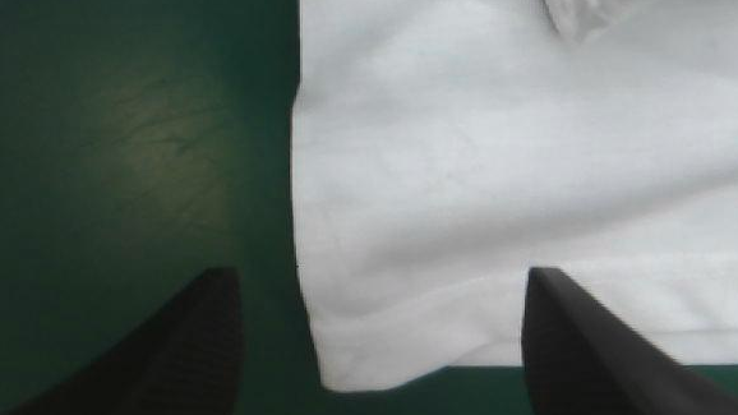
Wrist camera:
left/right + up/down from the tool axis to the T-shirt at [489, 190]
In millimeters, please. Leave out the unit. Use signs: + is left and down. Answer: [-26, -5]
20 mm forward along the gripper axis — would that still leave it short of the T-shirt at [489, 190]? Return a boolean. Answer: True
